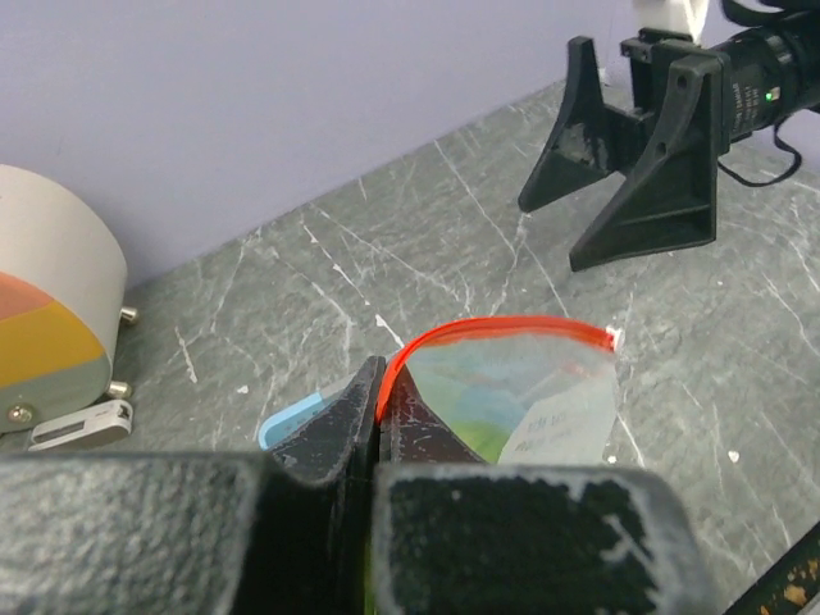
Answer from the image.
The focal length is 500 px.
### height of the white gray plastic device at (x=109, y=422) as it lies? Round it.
around 3 cm

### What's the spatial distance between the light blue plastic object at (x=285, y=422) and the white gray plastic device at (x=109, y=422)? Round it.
around 24 cm

